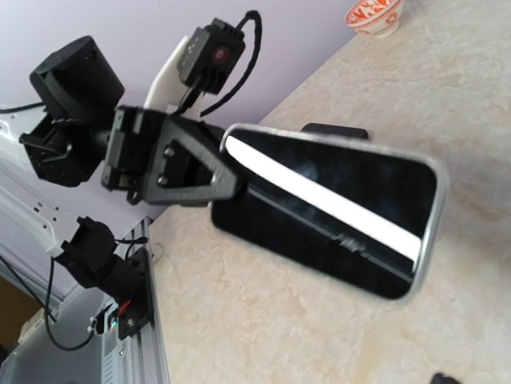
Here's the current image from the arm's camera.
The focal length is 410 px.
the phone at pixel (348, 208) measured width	0.07 m
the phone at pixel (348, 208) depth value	0.20 m
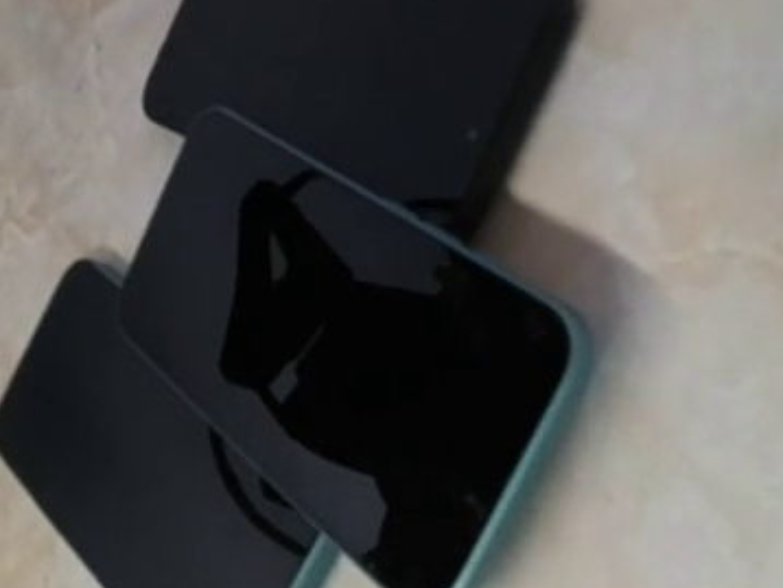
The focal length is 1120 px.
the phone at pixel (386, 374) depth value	0.24 m
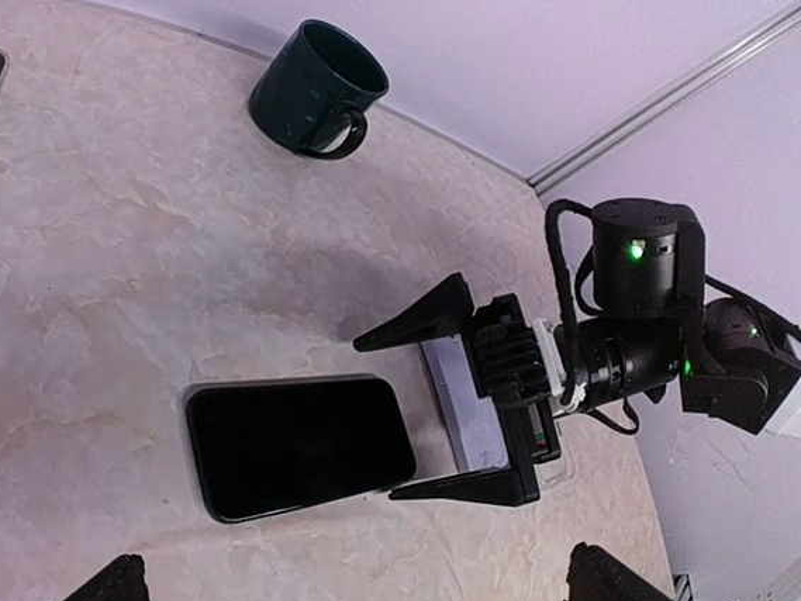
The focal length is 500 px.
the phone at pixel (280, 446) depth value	0.27 m
